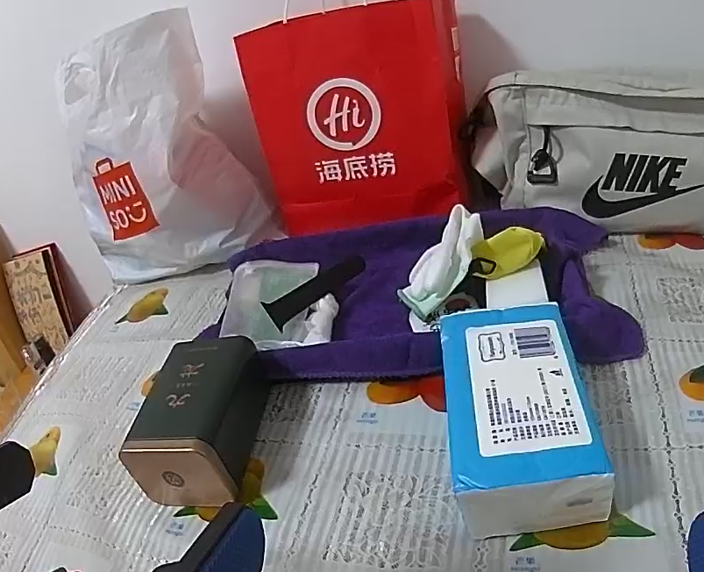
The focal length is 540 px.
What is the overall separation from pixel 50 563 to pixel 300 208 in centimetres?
48.3

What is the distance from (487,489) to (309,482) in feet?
0.490

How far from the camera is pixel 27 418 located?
0.525 meters

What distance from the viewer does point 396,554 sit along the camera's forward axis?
0.298 meters

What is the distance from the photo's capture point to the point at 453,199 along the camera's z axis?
0.607 metres

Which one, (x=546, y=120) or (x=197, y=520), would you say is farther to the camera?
(x=546, y=120)

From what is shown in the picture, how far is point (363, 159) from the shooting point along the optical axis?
0.607m

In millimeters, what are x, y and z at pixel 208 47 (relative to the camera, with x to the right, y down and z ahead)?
(-217, -336, 698)

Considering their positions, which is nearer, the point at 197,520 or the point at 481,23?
the point at 197,520

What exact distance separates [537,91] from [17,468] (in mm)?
553

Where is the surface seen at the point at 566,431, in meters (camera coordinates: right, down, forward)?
(0.119, 0.081, 0.278)

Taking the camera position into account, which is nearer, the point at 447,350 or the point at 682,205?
the point at 447,350

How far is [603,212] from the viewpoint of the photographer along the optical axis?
534 millimetres

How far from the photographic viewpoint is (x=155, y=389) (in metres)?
0.398

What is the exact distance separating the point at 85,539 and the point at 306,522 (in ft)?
0.636

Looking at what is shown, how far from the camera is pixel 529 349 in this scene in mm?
340

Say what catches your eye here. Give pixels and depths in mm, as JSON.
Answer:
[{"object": "dark tin box", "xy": [198, 421], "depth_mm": 355}, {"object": "blue tissue pack", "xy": [522, 412], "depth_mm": 296}, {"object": "purple towel", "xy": [379, 289], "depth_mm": 544}]

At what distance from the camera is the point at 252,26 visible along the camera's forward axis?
67.2 cm
